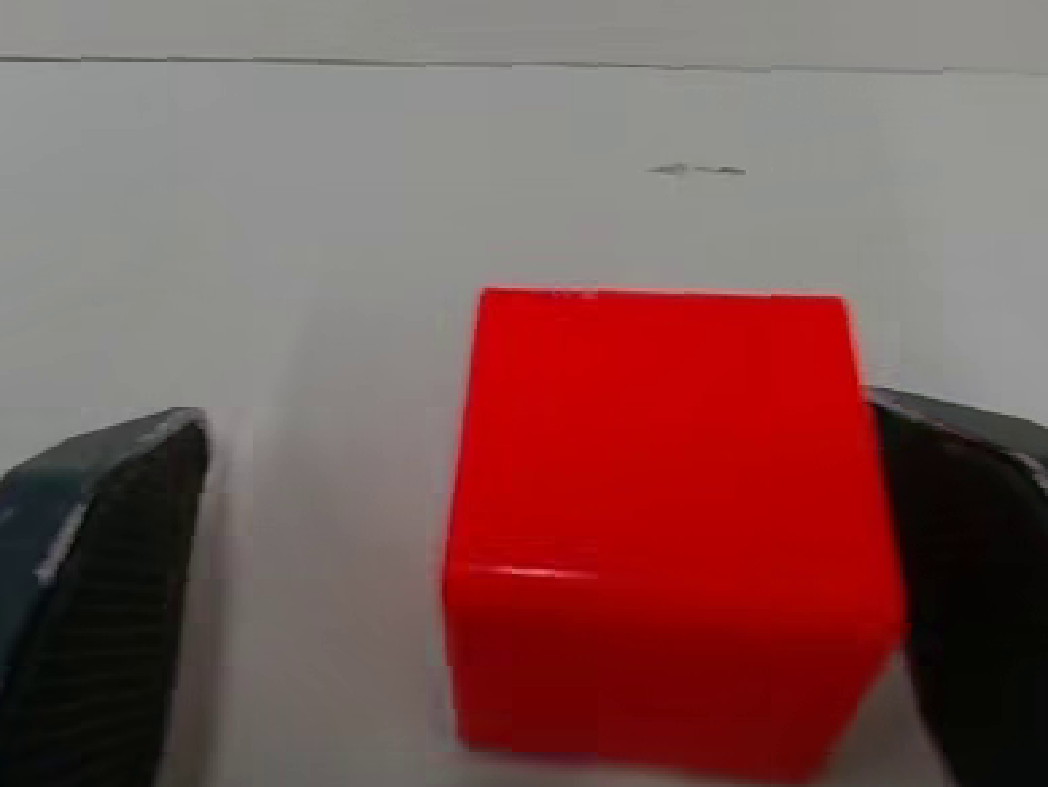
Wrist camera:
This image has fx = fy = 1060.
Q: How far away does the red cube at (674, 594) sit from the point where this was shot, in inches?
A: 2.9 inches.
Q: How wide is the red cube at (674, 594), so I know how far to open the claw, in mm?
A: 31 millimetres.
